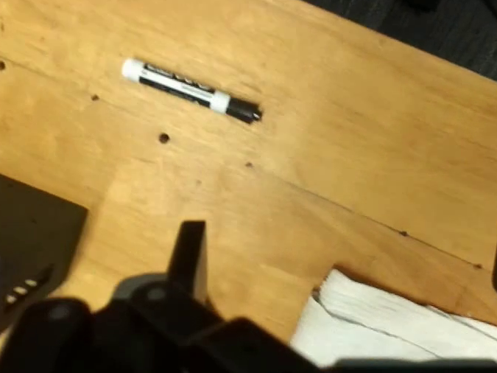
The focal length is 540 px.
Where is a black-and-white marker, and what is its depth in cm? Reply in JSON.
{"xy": [139, 71], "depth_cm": 44.5}
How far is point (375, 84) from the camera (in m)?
0.441
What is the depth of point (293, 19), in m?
0.441
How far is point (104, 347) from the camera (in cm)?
11.0
